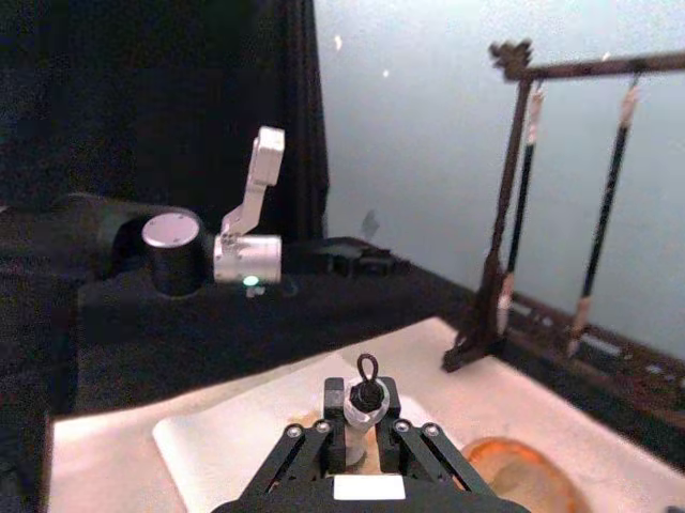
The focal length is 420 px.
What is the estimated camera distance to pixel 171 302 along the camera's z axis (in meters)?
0.700

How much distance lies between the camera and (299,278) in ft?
2.602

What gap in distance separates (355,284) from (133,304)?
1.248 feet

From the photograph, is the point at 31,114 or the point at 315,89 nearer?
the point at 31,114

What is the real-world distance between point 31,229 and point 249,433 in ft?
0.995

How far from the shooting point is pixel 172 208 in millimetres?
499

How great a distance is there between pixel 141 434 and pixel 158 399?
0.055m

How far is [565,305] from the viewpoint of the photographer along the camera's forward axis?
1.994ft

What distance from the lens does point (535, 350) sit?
468mm

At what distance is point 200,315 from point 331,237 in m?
0.474

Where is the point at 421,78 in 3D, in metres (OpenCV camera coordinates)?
(0.150, -0.332, 0.779)

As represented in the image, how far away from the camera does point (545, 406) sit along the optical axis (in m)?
0.462

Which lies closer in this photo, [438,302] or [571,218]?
[571,218]

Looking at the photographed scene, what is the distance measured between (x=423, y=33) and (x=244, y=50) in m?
0.441

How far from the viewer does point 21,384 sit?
0.829 meters

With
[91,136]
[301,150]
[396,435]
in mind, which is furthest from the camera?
[301,150]

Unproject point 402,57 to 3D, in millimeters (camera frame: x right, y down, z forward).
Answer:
(121, -387, 809)

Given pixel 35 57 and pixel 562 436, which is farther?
pixel 35 57

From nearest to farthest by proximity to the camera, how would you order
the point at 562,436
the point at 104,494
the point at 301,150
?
1. the point at 104,494
2. the point at 562,436
3. the point at 301,150

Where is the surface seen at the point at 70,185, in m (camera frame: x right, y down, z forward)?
(-0.545, -0.145, 0.842)

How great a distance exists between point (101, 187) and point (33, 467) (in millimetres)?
605

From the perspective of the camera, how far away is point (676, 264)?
0.483 metres

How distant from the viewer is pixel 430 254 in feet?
2.758
